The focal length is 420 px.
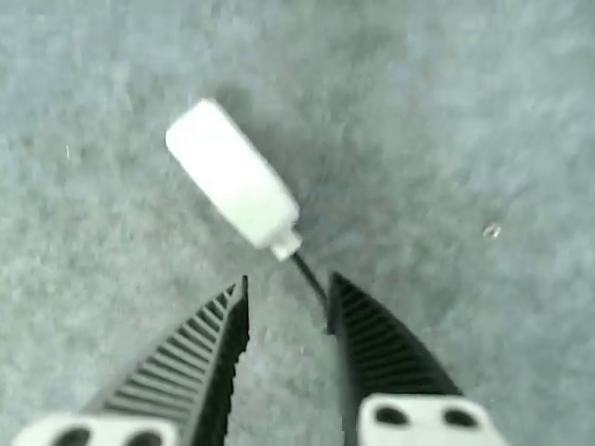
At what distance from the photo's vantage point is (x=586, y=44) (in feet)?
0.49

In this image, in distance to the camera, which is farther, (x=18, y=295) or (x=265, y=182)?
(x=18, y=295)

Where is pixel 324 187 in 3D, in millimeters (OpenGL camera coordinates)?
(13, 11, -151)

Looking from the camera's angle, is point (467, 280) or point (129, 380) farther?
point (467, 280)

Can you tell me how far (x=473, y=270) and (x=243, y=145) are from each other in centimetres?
8.8

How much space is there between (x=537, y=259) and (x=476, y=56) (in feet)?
0.24

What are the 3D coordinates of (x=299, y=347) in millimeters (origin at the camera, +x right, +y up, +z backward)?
(4, -42, -138)

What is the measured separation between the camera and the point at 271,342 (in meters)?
0.14

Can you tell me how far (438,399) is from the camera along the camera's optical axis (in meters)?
0.08

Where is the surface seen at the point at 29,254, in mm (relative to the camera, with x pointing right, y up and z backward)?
(-94, -13, -155)

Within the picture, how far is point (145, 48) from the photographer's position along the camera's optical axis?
0.527 feet

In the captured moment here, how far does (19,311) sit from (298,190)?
11.0 centimetres

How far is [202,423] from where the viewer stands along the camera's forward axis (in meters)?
0.07

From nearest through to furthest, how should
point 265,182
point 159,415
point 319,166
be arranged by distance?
point 159,415 → point 265,182 → point 319,166

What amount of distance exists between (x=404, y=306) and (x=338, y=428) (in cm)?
4.5

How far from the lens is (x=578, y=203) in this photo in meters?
0.14

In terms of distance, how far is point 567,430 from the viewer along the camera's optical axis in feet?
0.45

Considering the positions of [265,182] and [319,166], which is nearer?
[265,182]

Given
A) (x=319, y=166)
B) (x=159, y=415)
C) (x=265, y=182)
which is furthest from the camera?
(x=319, y=166)

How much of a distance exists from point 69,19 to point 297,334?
147mm

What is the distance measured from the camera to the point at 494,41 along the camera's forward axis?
15.2cm

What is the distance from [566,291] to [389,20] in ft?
0.37

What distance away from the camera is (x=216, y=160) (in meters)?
0.12
